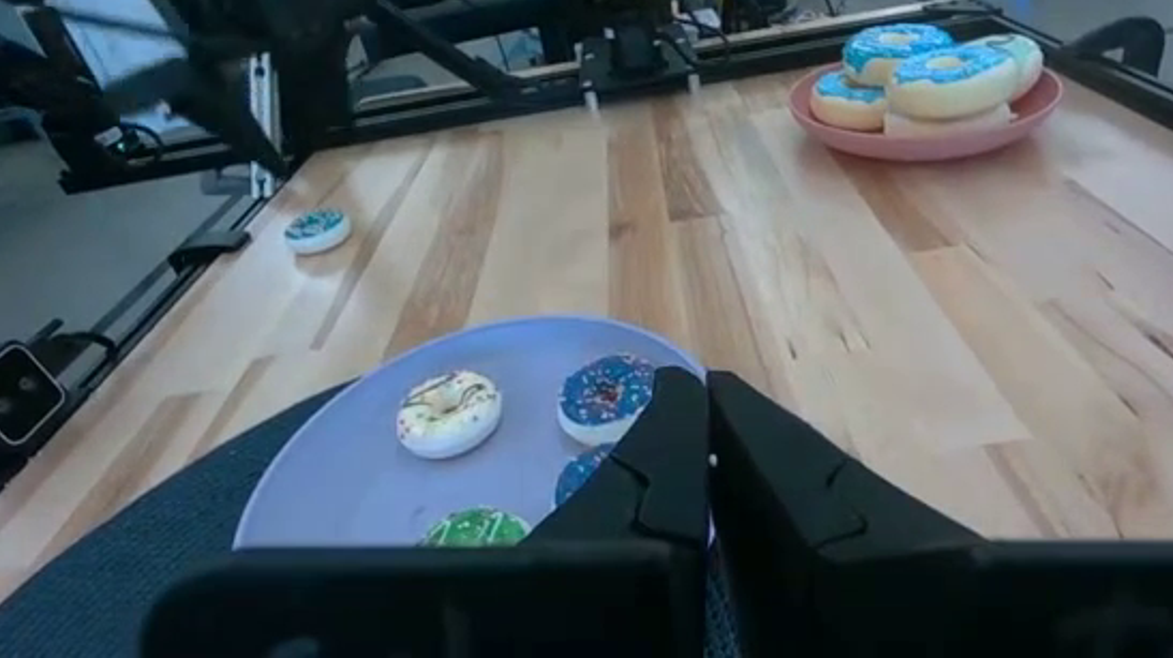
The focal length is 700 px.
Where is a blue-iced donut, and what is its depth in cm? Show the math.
Pixel: (607, 391)
Edge pixels: (568, 433), (643, 359)
Apparent span = sqrt((643 - 568)**2 + (433 - 359)**2) = 105 px
True span ~ 4.8 cm
Distance = focal length * true span / apparent span = 700 * 4.8 / 105 = 32.0 cm
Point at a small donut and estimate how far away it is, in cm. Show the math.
Pixel: (951, 82)
Edge pixels: (889, 92), (1018, 73)
Apparent span = sqrt((1018 - 889)**2 + (92 - 73)**2) = 130 px
True span ~ 8.5 cm
Distance = focal length * true span / apparent span = 700 * 8.5 / 130 = 45.8 cm
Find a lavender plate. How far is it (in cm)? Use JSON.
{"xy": [350, 494], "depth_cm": 29.4}
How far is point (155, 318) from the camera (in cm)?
48.0
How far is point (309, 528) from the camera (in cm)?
27.6
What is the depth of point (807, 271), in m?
0.404
